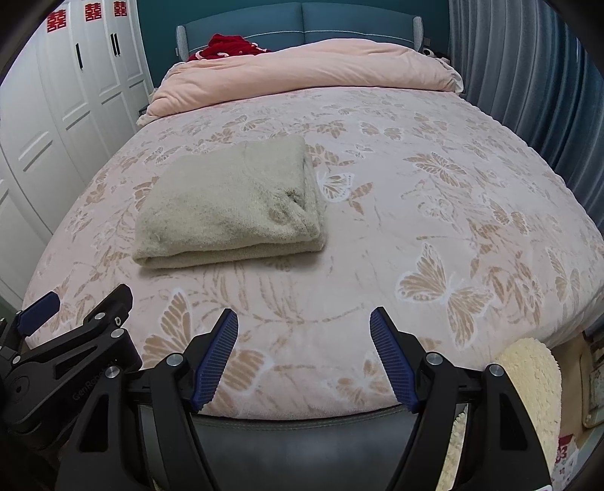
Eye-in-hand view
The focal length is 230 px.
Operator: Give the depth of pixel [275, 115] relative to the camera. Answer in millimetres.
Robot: 620
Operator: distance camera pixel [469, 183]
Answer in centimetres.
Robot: 37.6
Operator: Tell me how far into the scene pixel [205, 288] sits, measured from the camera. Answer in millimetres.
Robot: 256
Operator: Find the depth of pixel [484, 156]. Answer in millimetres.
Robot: 468
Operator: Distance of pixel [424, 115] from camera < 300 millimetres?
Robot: No
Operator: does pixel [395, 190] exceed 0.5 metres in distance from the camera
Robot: No
